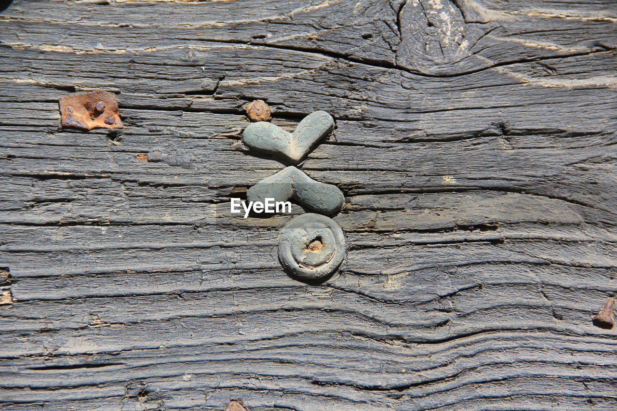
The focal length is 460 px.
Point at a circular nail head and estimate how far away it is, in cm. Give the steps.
Pixel: (312, 246)
Edge pixels: (282, 266), (340, 228)
Apparent size = sqrt((340 - 282)^2 + (266 - 228)^2) = 69 px
True size ≈ 3.0 cm
Depth = focal length * true size / apparent size = 460 * 3.0 / 69 = 20.0 cm
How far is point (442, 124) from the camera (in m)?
0.206
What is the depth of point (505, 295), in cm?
20.5
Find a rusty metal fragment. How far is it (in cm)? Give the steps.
Pixel: (90, 110)
Edge pixels: (60, 109), (119, 112)
Apparent size = sqrt((119 - 60)^2 + (112 - 109)^2) = 59 px
True size ≈ 2.5 cm
Depth = focal length * true size / apparent size = 460 * 2.5 / 59 = 19.5 cm
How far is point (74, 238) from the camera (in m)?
0.192
